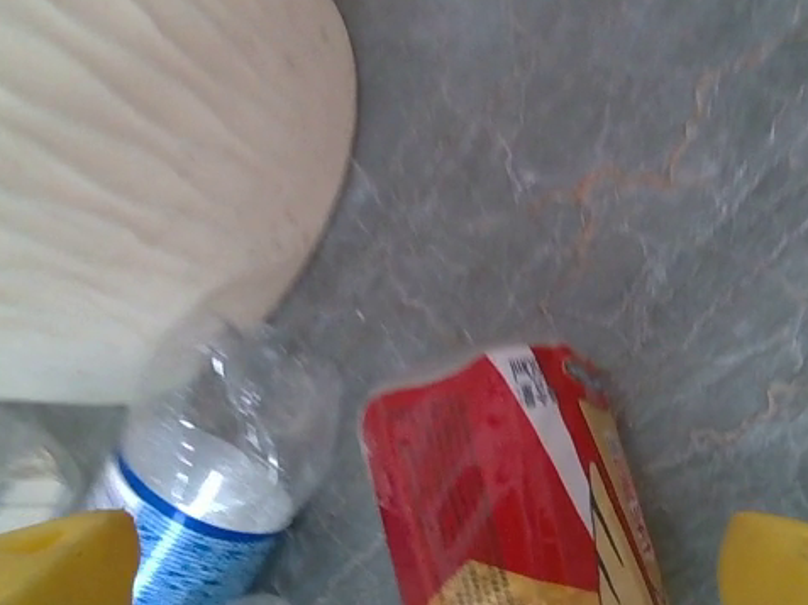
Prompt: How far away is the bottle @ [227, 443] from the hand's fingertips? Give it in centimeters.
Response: About 10.5 cm.

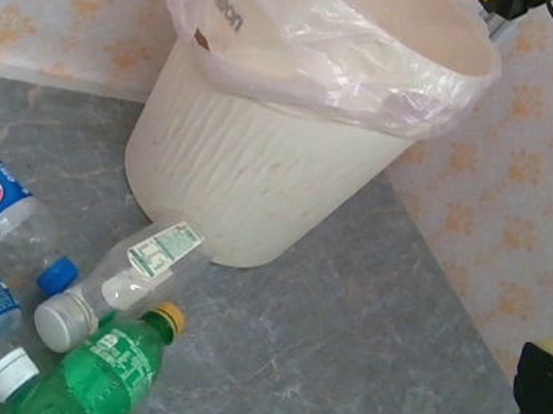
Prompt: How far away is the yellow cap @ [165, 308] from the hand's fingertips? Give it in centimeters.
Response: About 38.3 cm.

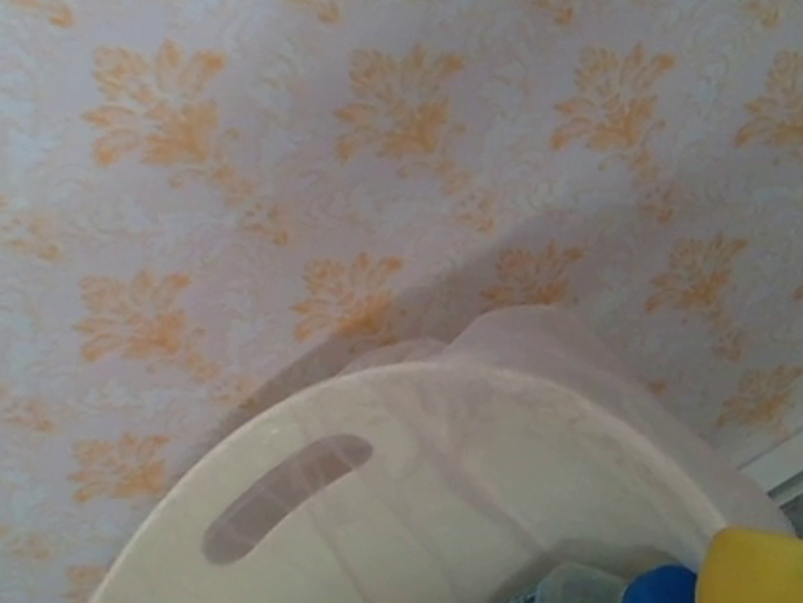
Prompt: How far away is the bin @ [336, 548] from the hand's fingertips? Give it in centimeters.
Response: About 27.9 cm.

